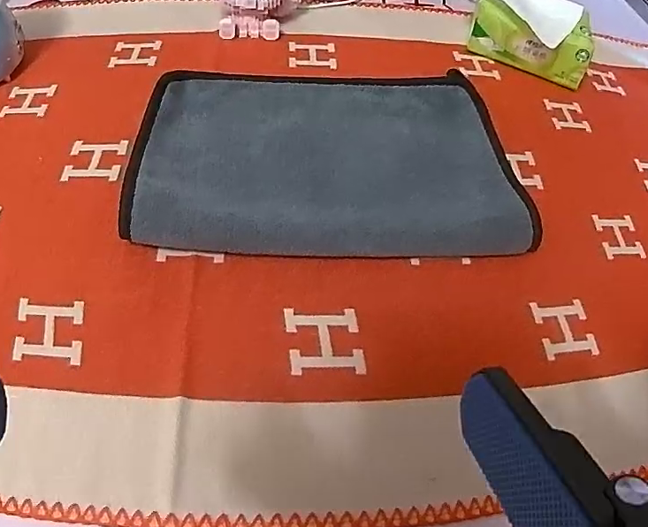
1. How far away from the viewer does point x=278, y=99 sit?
441 millimetres
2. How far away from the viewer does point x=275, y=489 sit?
281 millimetres
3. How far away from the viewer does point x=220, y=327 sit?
331 millimetres
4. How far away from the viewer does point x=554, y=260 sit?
395 millimetres
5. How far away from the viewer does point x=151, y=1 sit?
539 millimetres
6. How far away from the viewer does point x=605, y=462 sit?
309 millimetres
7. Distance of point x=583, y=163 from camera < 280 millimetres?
no
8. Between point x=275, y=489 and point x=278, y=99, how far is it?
307 millimetres
